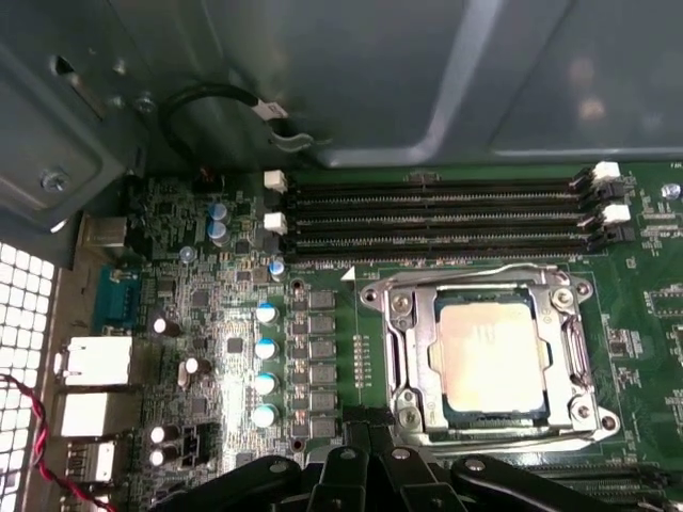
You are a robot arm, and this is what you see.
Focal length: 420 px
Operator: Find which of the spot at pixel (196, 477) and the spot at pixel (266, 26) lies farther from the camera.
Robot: That's the spot at pixel (196, 477).
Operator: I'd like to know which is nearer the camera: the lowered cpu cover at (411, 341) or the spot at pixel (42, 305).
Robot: Pretty sure it's the spot at pixel (42, 305).
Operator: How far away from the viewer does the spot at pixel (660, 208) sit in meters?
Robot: That's 0.198 m.
